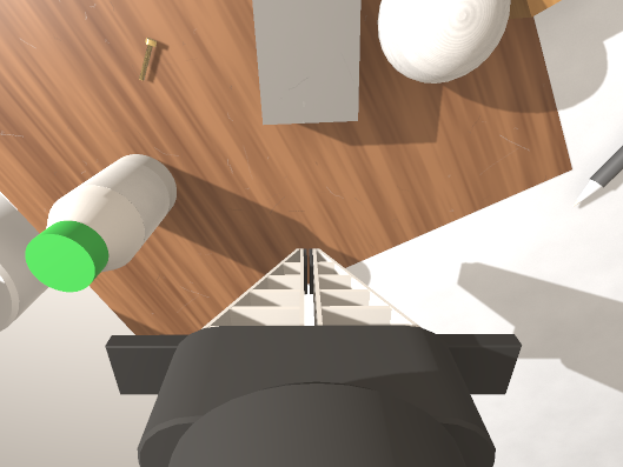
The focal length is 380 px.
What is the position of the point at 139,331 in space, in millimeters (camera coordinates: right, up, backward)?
(-138, -77, -303)

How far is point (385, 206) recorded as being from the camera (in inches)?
9.98

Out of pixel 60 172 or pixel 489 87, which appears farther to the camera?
pixel 60 172

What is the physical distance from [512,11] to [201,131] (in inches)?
6.95

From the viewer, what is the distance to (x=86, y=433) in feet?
5.223

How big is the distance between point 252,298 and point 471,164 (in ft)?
0.544

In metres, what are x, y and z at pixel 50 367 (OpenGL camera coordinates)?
(-0.982, -0.501, -1.415)

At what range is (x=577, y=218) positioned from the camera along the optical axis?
25.9 cm

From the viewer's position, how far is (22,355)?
4.549 feet

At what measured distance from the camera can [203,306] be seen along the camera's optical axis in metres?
0.292

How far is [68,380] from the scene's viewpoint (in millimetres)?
1446

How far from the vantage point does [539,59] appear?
213mm

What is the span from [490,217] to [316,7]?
171mm

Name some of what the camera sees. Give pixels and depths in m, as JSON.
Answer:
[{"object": "ball", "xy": [444, 12], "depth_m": 0.153}, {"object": "bolt", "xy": [147, 57], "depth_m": 0.206}, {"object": "bottle", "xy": [101, 222], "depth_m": 0.174}, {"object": "block", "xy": [306, 28], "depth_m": 0.174}]

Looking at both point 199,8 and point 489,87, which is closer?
point 199,8

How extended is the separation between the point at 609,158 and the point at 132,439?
1890mm

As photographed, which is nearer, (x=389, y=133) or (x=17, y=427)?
(x=389, y=133)

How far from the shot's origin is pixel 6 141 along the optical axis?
9.08 inches
